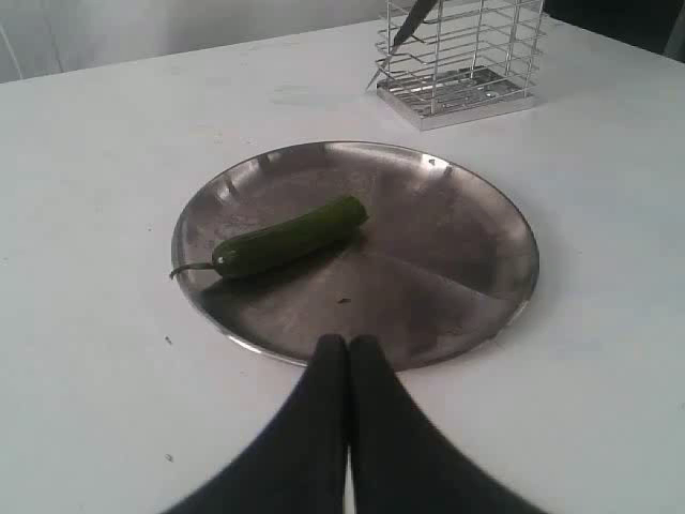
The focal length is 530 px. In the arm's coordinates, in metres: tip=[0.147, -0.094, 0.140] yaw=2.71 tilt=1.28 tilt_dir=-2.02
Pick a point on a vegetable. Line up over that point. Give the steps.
Vegetable: pixel (290, 239)
Going straight down, the gripper lands: below the image
Offset right in the image ≈ -0.030 m
Offset up in the image ≈ 0.209 m
Image right, in the arm's axes = (cos(yaw), sin(yaw)) = (cos(2.71), sin(2.71)) = (-0.908, 0.418)
Image up, in the arm's axes = (-sin(yaw), cos(yaw)) = (-0.418, -0.908)
Move = offset right * image right + offset up * image up = -0.030 * (-0.908, 0.418) + 0.209 * (-0.418, -0.908) = (-0.060, -0.202) m
Target = tip + move = (0.147, -0.094) + (-0.060, -0.202) = (0.087, -0.296) m
Length of the move = sqrt((-0.060)^2 + (-0.202)^2) = 0.211 m
Lined up before the move (within 0.02 m)? 0.211 >= 0.02, so no
